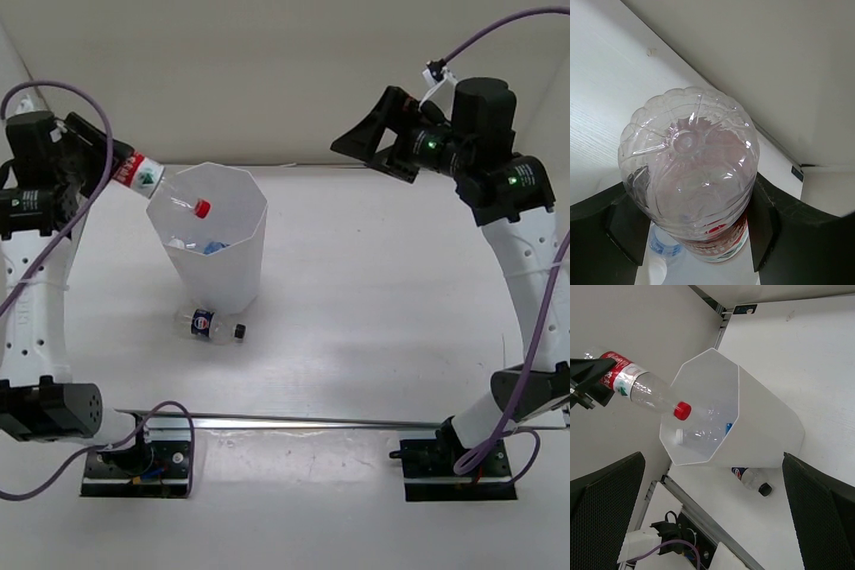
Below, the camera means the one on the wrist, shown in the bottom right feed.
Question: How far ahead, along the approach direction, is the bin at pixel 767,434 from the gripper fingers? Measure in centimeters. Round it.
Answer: 18

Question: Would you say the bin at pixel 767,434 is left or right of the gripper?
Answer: right

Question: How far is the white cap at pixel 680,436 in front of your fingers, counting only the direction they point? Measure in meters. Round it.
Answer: 0.21

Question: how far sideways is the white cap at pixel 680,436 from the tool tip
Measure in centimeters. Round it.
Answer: 8 left

